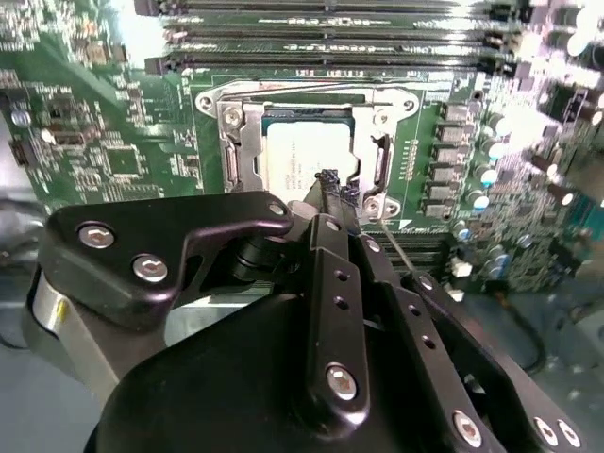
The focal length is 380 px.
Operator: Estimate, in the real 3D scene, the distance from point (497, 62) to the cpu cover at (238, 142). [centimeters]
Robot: About 11.8 cm.
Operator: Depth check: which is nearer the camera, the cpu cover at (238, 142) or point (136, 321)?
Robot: Point (136, 321).
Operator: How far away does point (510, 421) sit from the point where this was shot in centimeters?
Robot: About 8.1 cm.
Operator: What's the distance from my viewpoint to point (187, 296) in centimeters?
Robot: About 9.4 cm.
